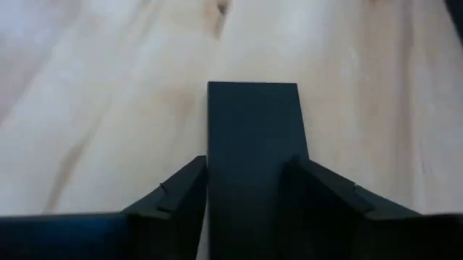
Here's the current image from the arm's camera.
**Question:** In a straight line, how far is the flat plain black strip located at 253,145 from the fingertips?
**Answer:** 0.4 inches

